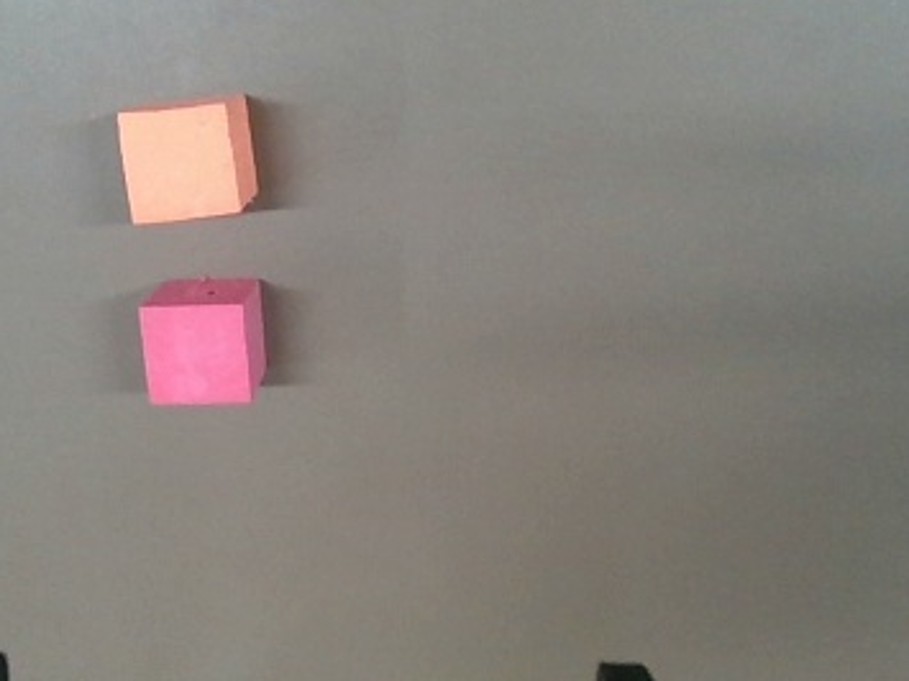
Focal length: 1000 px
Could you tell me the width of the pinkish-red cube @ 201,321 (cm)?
6.7 cm
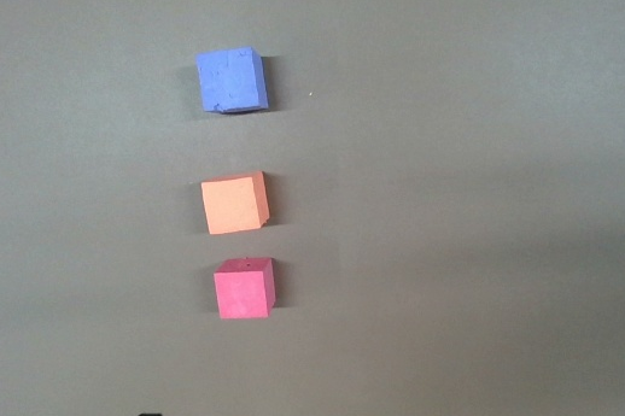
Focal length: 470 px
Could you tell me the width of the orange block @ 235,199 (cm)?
7.1 cm
